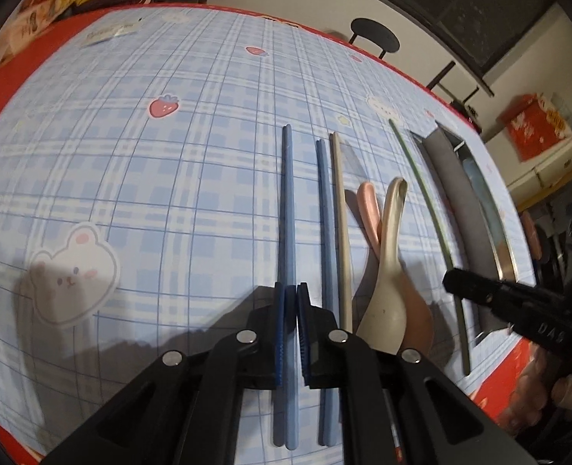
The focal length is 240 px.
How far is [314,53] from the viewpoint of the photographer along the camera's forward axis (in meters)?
0.282

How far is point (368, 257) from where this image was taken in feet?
0.531

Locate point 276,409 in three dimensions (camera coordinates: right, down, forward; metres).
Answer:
(-0.005, 0.096, 0.101)

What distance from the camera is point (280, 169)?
0.164m

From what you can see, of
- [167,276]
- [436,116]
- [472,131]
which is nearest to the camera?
[167,276]

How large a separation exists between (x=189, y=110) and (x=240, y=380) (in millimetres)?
181

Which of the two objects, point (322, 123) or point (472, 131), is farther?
point (472, 131)

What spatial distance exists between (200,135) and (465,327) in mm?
299

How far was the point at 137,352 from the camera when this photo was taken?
89 mm

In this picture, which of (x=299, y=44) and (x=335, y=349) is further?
(x=299, y=44)

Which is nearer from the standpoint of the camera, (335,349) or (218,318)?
(335,349)

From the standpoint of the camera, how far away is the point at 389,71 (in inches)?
15.35

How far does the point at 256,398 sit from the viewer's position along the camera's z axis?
10.1 cm

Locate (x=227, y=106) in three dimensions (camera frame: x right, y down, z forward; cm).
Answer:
(-4.9, -10.4, 17.1)

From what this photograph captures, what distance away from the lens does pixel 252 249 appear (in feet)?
0.439

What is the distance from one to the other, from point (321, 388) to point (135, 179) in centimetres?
14.6

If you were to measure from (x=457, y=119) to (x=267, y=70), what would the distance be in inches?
23.18

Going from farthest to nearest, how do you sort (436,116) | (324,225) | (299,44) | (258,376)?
1. (436,116)
2. (299,44)
3. (324,225)
4. (258,376)

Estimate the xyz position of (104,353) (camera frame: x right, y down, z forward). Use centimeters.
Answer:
(-9.3, 6.1, 8.1)

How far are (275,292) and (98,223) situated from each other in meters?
0.109

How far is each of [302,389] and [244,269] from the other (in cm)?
7.6

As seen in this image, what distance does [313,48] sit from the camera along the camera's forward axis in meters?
0.293

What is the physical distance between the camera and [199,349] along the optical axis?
10.2 cm
